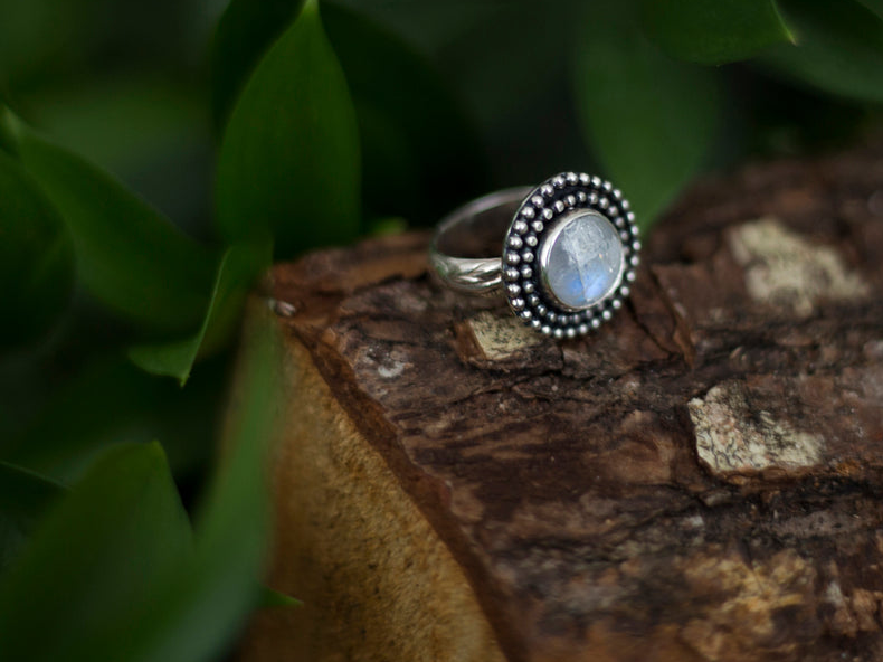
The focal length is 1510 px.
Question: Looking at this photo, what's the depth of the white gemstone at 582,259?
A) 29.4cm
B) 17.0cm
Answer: B)

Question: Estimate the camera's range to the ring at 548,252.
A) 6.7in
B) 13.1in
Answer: A)

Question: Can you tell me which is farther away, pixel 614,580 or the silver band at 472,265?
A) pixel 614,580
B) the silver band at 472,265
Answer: B)

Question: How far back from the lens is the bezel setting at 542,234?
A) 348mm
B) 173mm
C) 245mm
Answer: B)

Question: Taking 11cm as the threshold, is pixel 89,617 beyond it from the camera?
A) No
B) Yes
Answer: B)

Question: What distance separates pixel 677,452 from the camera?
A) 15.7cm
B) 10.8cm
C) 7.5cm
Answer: A)

